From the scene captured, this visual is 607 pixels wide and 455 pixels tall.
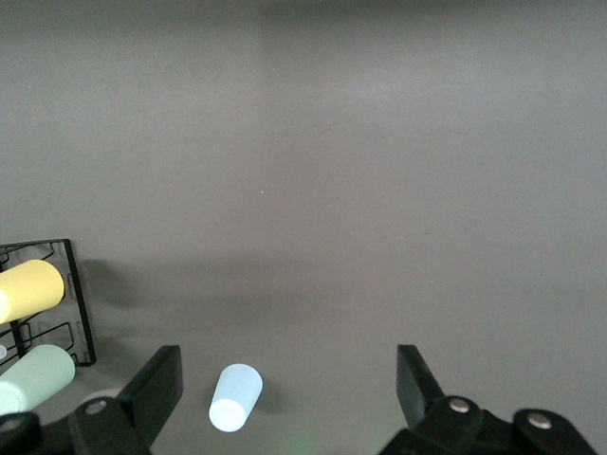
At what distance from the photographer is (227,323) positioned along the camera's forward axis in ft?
2.004

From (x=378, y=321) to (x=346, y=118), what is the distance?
1.050 ft

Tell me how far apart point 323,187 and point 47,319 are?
1.743 feet

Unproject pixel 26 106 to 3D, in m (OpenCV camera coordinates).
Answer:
(-0.428, -0.187, 0.555)

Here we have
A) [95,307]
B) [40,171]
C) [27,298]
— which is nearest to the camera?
[27,298]

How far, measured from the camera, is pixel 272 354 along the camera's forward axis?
617mm

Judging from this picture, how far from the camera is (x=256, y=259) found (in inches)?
22.93

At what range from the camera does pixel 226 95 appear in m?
0.531

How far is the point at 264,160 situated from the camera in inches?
21.57

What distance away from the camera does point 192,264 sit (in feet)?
1.943

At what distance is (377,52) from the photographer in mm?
505

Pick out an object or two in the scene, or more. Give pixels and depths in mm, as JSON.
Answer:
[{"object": "green cup", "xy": [37, 377], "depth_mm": 505}, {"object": "yellow cup", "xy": [29, 290], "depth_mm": 491}, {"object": "blue cup", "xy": [234, 396], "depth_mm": 552}]

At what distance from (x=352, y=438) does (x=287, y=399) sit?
135 mm

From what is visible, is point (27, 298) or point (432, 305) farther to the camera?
point (432, 305)

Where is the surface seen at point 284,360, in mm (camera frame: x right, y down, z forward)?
(-37, 222, 618)

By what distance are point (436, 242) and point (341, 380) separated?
0.281 meters

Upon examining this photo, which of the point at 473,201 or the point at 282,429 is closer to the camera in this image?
the point at 473,201

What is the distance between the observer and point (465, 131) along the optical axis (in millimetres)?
519
